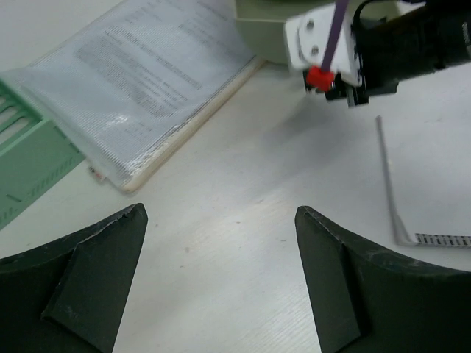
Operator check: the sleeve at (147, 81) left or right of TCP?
left
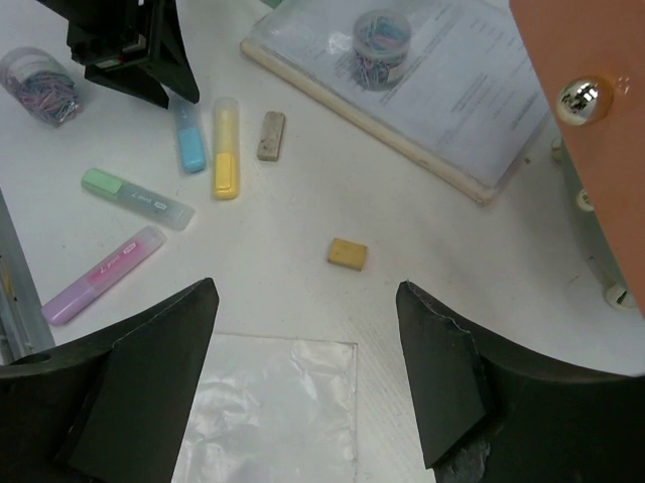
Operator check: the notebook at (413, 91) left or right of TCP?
right
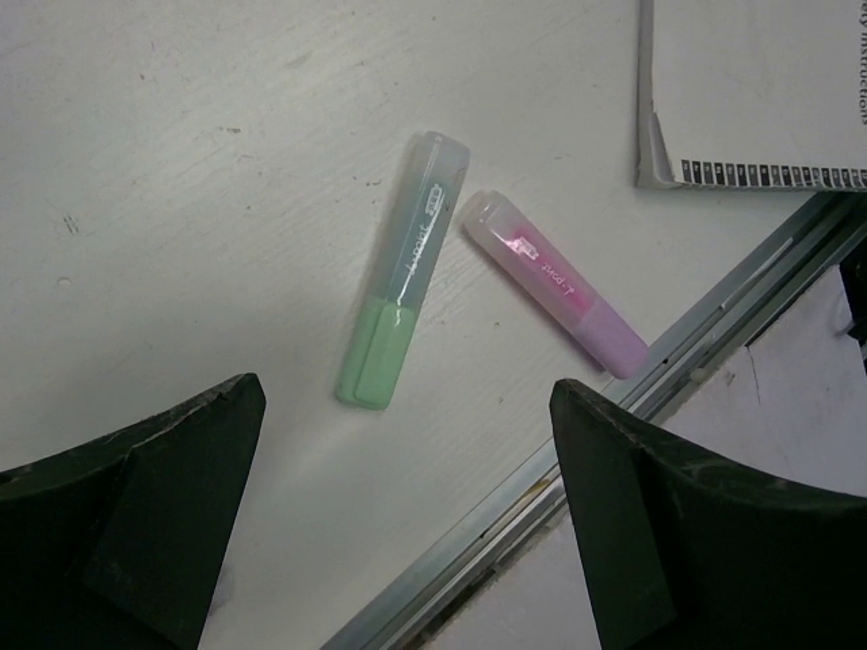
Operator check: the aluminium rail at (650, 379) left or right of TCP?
right
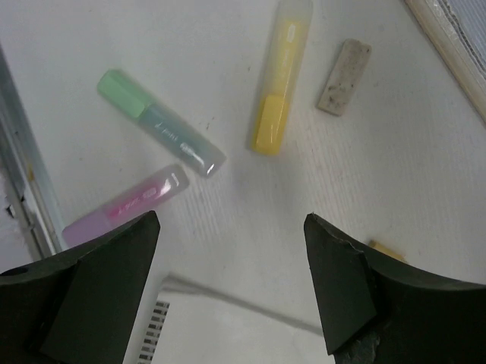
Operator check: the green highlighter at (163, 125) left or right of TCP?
left
